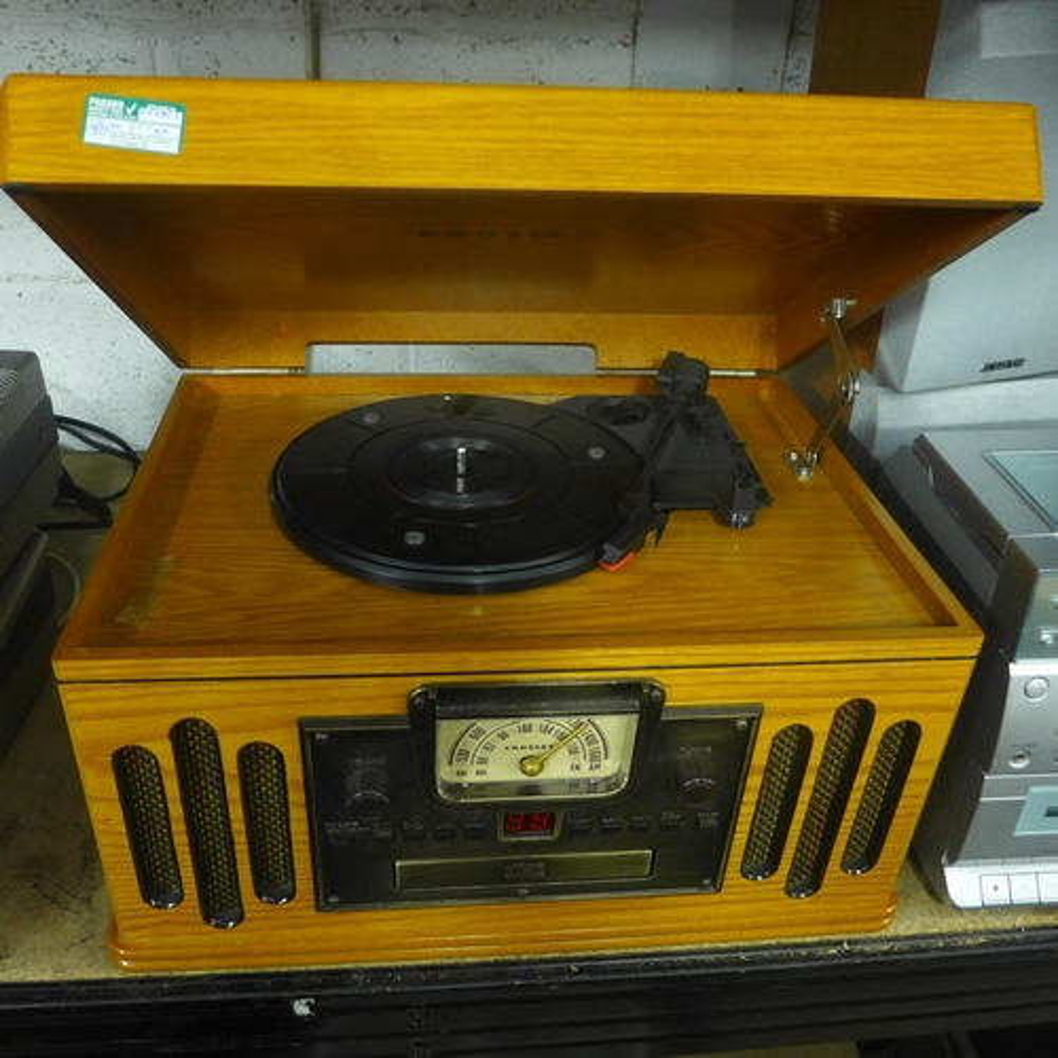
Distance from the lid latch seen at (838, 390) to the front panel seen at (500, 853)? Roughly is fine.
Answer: approx. 29 centimetres
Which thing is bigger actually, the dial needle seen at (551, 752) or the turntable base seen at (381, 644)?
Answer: the turntable base
